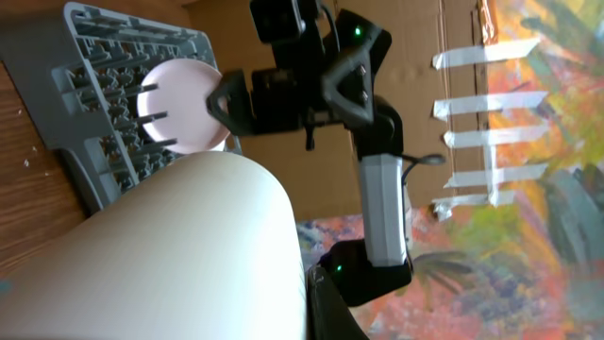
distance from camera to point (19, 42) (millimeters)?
roughly 380 millimeters
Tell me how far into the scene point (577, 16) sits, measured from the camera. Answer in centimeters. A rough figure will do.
roughly 87 centimeters
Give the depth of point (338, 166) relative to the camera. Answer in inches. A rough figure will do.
roughly 39 inches
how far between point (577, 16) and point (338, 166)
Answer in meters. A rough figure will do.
roughly 0.80 meters
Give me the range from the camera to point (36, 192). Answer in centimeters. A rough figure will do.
roughly 40 centimeters
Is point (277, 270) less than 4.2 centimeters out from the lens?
no
